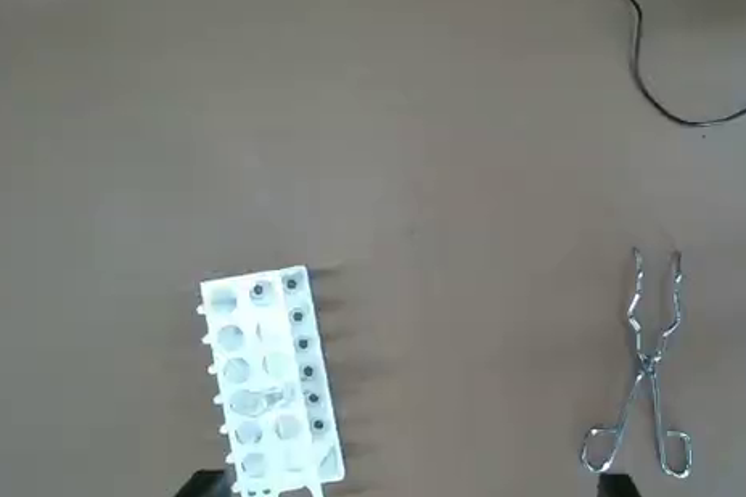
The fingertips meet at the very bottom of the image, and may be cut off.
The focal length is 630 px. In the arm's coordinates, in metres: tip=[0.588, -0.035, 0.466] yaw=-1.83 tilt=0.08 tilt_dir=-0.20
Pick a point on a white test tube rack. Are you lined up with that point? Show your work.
White test tube rack: pixel (267, 377)
Spot straight below the gripper: (453, 308)
Offset right in the picture ~ -0.158 m
Offset up in the picture ~ -0.050 m
Picture right, in the arm's axes = (cos(yaw), sin(yaw)) = (cos(-1.83), sin(-1.83)) = (-0.256, -0.967)
Picture up, in the arm's axes = (-sin(yaw), cos(yaw)) = (0.967, -0.256)
Move = offset right * picture right + offset up * picture up = -0.158 * (-0.256, -0.967) + (-0.050) * (0.967, -0.256) = (-0.008, 0.166) m
Goal = tip + move = (0.588, -0.035) + (-0.008, 0.166) = (0.580, 0.131) m
Distance to move = sqrt((-0.008)**2 + 0.166**2) = 0.166 m
Lined up (within 0.02 m)? 0.166 >= 0.02, so no
